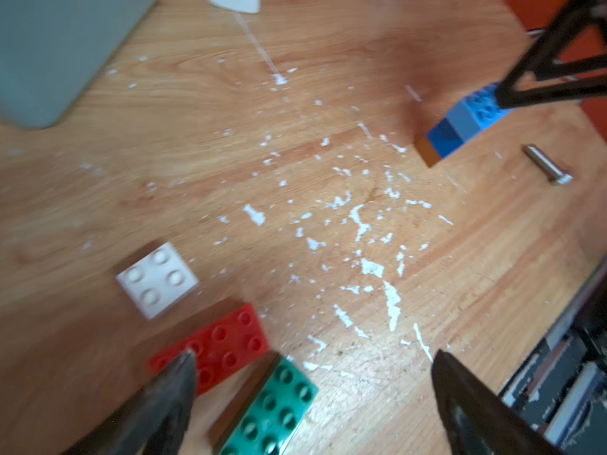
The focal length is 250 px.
Operator: Looking at this photo, what's the depth of pixel (29, 57)?
Robot: 14.1 centimeters
Operator: Please tell me the depth of pixel (52, 289) as seen from the camera.
Robot: 16.0 centimeters
Operator: If I'm looking through this camera, how far away is pixel (266, 368)?
Robot: 18.1 centimeters
Operator: how far away is pixel (465, 273) from the camera in this shot
Robot: 25.6 centimeters
Operator: So which is further, pixel (240, 137) or pixel (20, 229)?
Robot: Pixel (240, 137)
Operator: camera to pixel (117, 294) distance pls
Robot: 16.9 centimeters
Operator: How far apart, point to point, are pixel (240, 137) and pixel (465, 273)?
Robot: 25.3 centimeters
Operator: Checking: how far is pixel (20, 229) from pixel (266, 368)?
Robot: 17.6 centimeters
